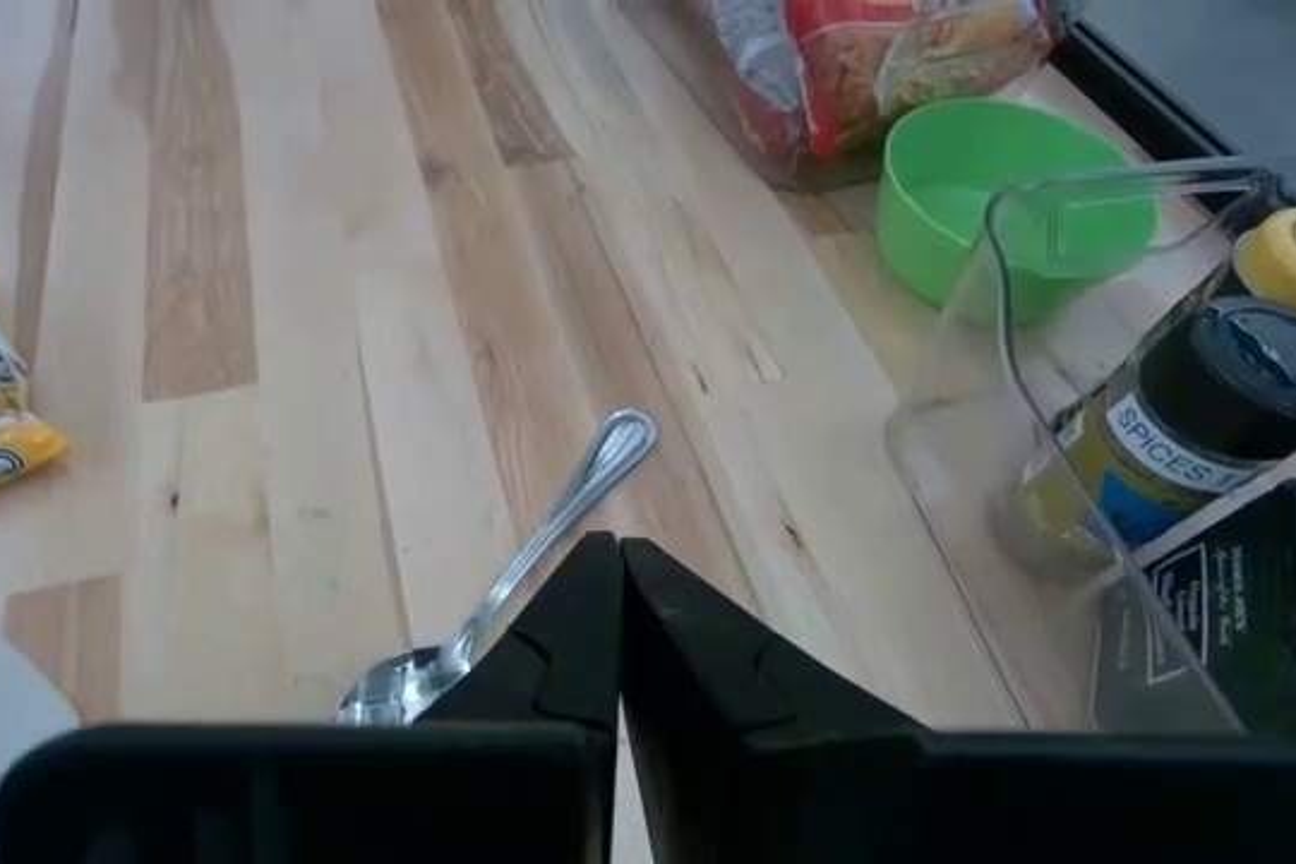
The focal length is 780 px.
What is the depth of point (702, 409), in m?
0.33
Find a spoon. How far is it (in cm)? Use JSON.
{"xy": [406, 682], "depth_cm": 24.1}
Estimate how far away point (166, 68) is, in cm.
44.4
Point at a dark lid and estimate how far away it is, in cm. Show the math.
Pixel: (1227, 370)
Opposite edges: (1227, 298), (1227, 454)
Span in pixels = 454 − 298 = 156 px
True span ≈ 4.4 cm
Depth = focal length × true span / span in pixels = 780 × 4.4 / 156 = 22.0 cm
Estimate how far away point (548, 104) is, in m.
0.44
